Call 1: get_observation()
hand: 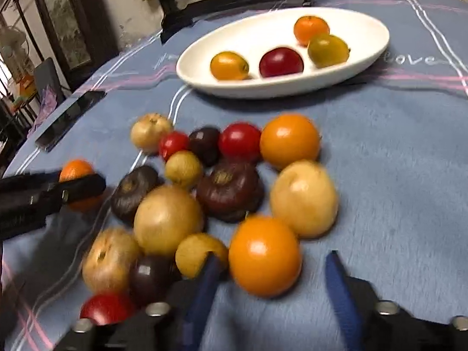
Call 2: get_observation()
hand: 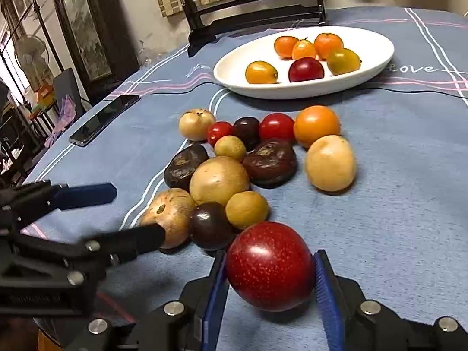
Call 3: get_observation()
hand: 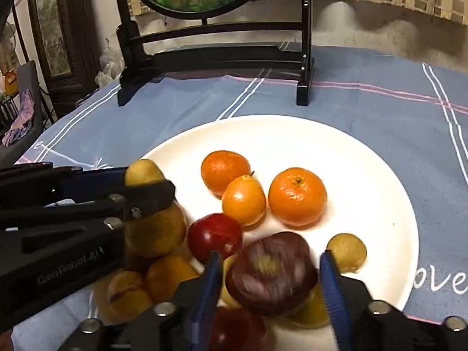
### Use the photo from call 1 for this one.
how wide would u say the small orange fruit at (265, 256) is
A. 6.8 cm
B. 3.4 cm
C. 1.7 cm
B

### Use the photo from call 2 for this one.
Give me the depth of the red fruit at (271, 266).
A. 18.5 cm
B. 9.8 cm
B

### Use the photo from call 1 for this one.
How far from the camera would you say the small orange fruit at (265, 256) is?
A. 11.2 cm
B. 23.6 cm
A

